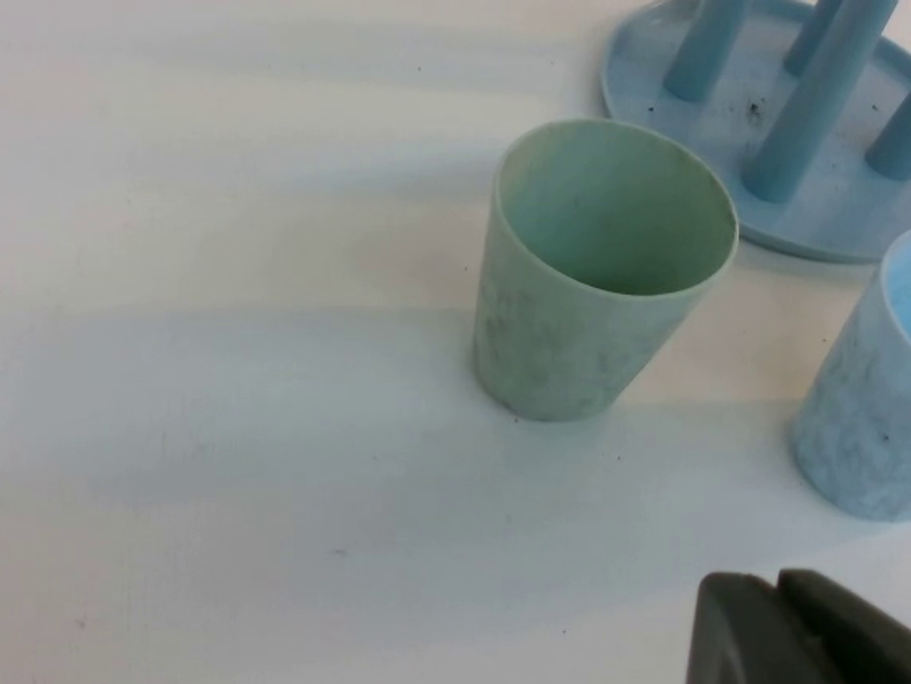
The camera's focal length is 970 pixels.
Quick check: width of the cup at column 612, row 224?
7.0cm
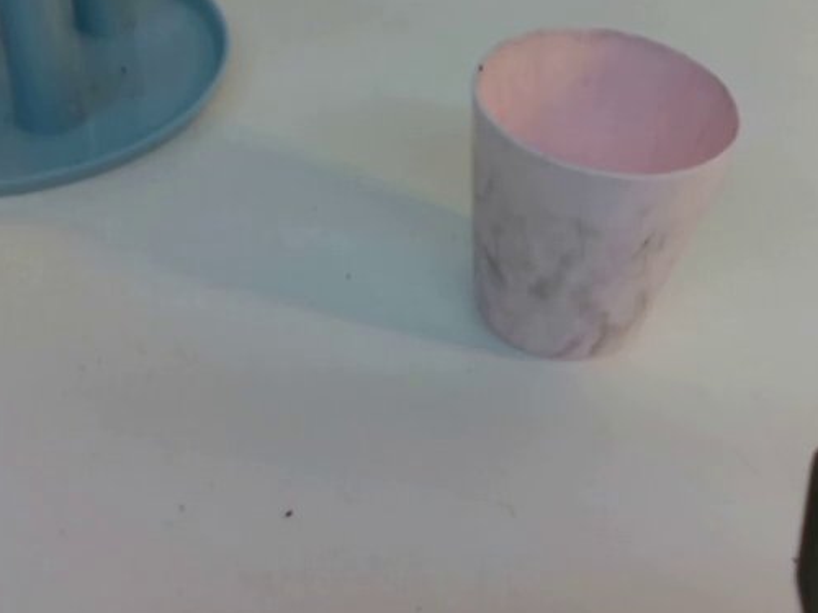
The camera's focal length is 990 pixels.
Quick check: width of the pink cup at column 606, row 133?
6.6cm
